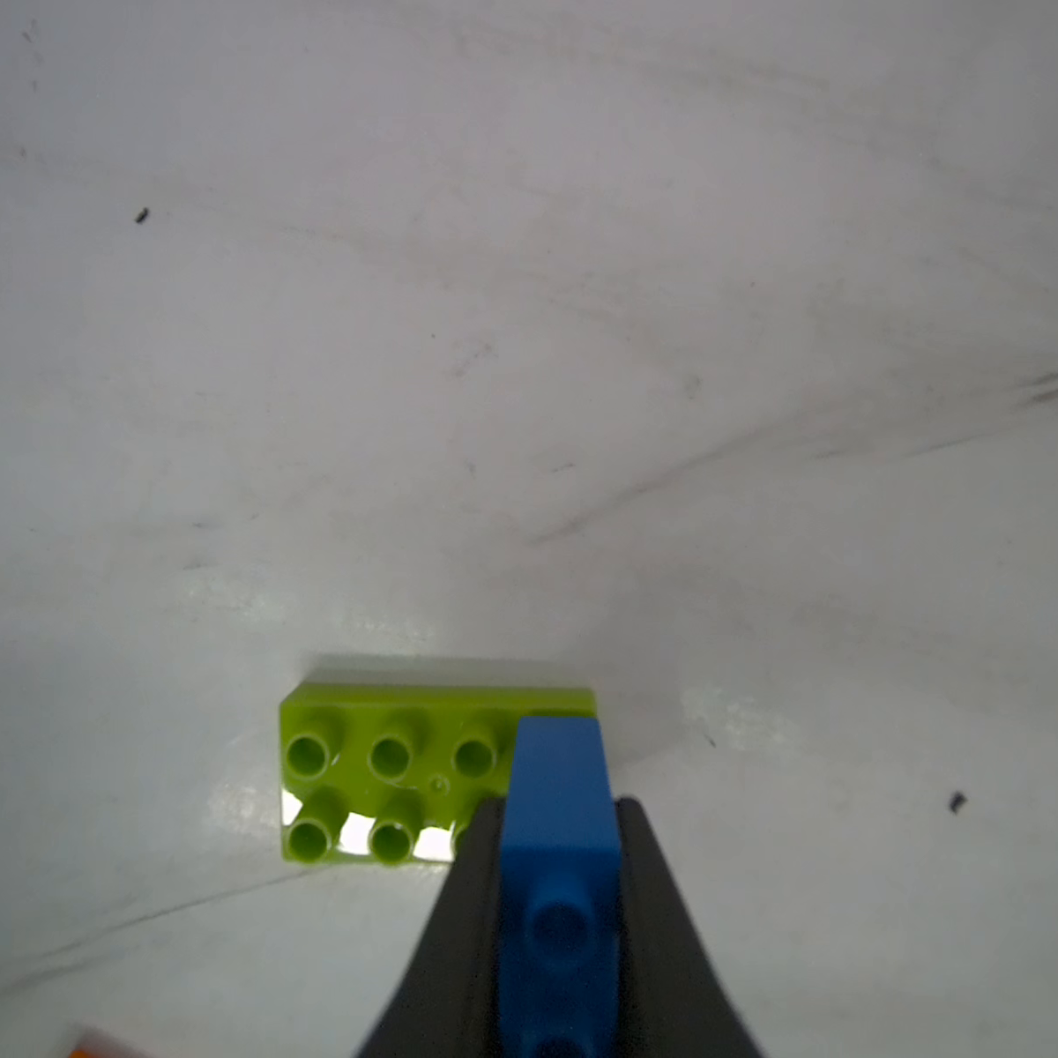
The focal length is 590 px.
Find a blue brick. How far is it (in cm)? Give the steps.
Pixel: (561, 846)
Edges: (501, 887), (618, 888)
Span in pixels = sqrt((618 - 501)**2 + (888 - 887)**2) = 117 px
Real span ~ 1.4 cm
Distance = focal length * real span / span in pixels = 590 * 1.4 / 117 = 7.1 cm
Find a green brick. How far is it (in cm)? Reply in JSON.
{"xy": [396, 755], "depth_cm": 11.5}
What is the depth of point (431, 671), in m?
0.12
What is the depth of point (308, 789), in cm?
11.6
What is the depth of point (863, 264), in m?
0.12
